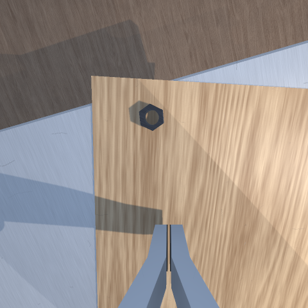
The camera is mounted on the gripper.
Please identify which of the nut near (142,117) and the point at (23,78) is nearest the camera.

The nut near (142,117).

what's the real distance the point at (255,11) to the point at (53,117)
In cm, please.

Roughly 84.5 centimeters.

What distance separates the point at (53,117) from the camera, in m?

Roughly 0.136 meters.

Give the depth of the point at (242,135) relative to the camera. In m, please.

Roughly 0.121 meters.

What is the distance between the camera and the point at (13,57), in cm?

Roughly 75.6 centimeters.

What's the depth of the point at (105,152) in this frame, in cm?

Roughly 13.5 centimeters.

